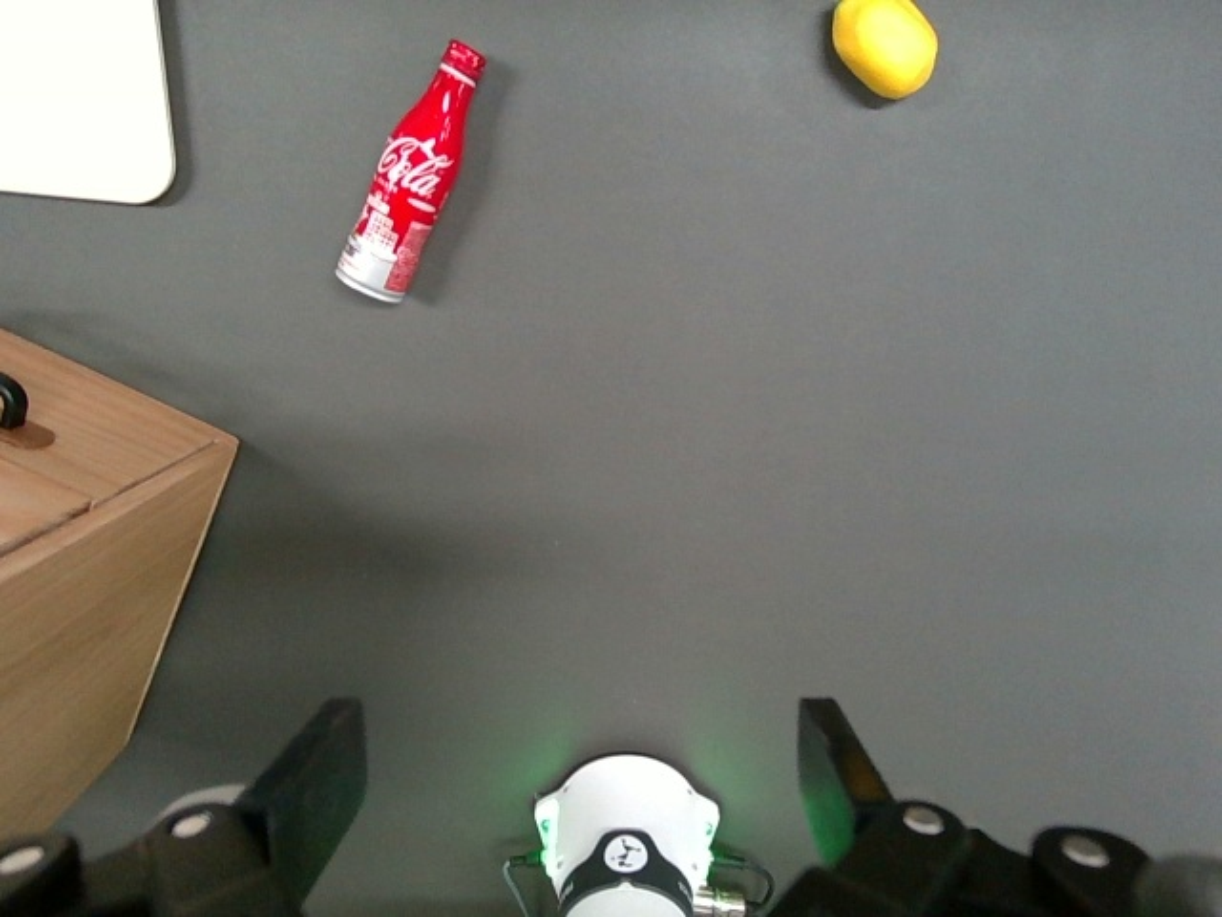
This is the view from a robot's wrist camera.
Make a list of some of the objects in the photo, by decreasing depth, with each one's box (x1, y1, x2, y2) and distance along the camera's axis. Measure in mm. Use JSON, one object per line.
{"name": "red coca-cola bottle", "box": [336, 40, 485, 302], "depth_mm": 511}
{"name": "wooden box", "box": [0, 331, 237, 837], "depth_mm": 493}
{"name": "yellow lemon", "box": [832, 0, 938, 99], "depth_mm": 490}

